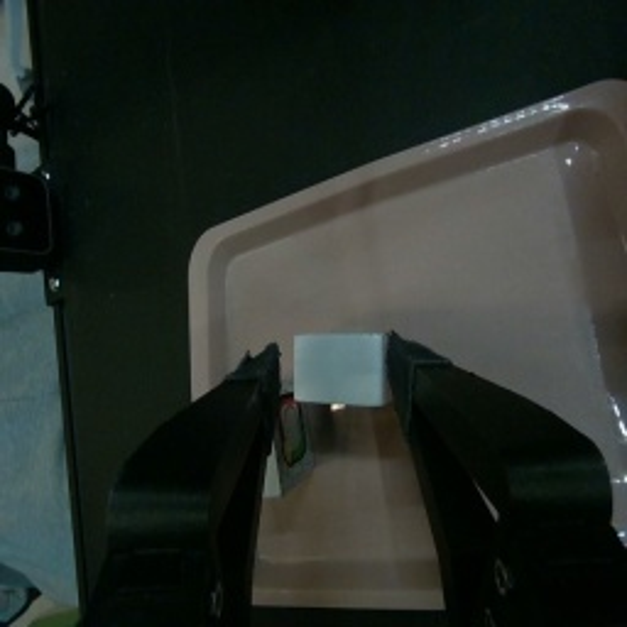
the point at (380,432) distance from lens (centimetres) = 18.9
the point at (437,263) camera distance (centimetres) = 18.7
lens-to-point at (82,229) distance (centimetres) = 28.1
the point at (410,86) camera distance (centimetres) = 20.0
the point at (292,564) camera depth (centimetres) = 20.0
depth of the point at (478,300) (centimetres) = 17.9
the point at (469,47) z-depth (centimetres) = 18.9
